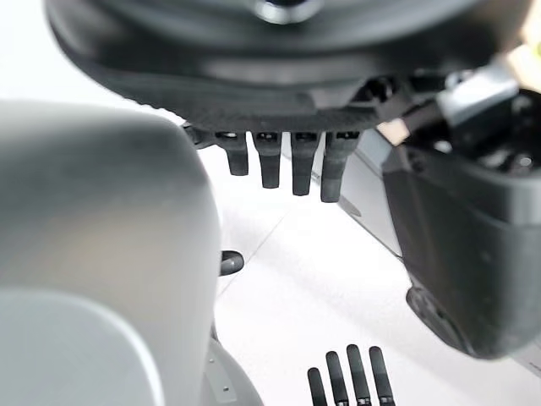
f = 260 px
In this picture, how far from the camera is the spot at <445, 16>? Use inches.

Around 1.7 inches.

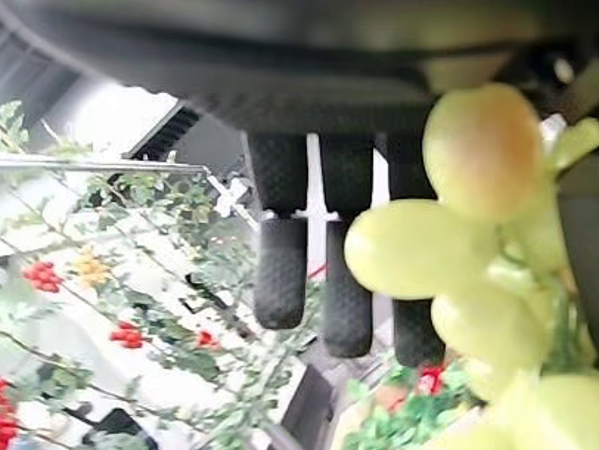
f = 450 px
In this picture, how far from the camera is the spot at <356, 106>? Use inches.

Around 2.8 inches.

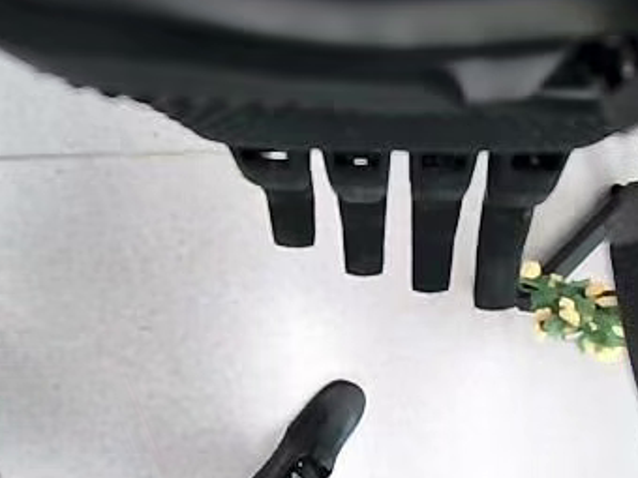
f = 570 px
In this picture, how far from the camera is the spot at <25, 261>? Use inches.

Around 20.9 inches.

